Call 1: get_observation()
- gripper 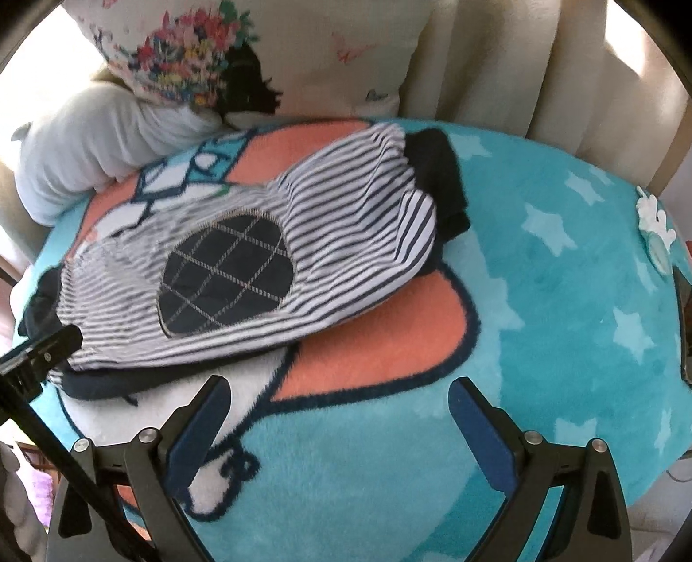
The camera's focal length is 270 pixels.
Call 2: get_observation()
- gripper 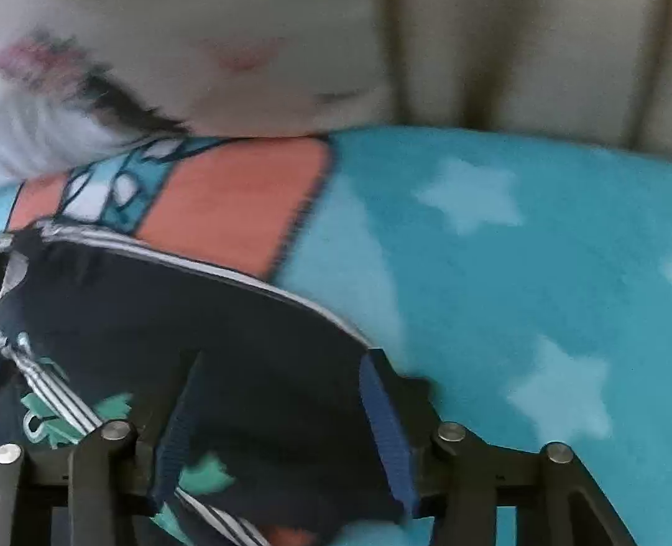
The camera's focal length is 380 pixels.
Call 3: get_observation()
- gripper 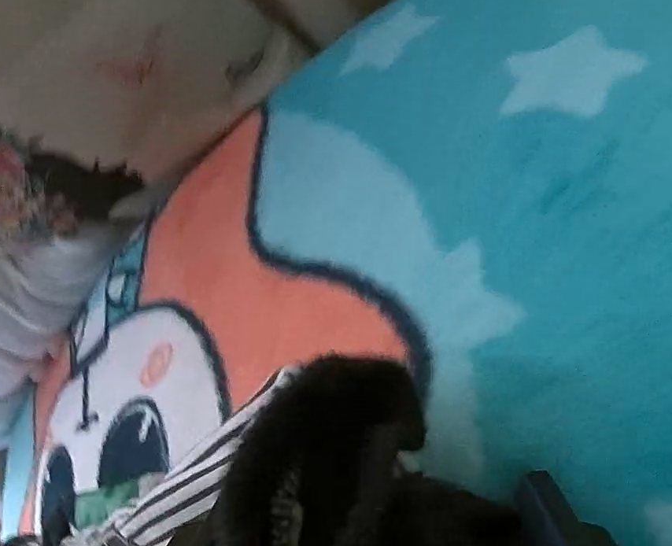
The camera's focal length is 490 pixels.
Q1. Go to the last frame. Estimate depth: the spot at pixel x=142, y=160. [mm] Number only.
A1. 313

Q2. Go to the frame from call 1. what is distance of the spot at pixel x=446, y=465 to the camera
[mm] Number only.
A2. 109

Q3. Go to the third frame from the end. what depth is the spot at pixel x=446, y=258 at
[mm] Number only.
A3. 171

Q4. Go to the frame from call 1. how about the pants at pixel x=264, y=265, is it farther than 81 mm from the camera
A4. yes

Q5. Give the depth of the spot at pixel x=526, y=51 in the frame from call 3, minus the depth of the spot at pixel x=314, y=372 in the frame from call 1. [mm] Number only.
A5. 41

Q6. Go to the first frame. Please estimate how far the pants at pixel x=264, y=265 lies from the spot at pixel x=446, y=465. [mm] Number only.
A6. 153

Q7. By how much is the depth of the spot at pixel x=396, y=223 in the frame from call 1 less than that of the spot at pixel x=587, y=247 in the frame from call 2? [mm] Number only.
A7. 29

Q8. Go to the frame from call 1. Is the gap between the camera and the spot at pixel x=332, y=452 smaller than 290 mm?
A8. yes

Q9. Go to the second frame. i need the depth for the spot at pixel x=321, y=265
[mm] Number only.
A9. 207

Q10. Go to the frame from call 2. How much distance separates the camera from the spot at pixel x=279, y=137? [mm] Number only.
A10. 256

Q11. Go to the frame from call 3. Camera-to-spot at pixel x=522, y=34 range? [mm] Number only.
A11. 186

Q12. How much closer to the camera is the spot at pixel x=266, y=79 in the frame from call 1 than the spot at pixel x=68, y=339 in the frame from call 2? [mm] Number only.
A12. 34

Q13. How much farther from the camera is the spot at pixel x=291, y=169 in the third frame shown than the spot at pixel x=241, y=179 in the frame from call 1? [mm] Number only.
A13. 34

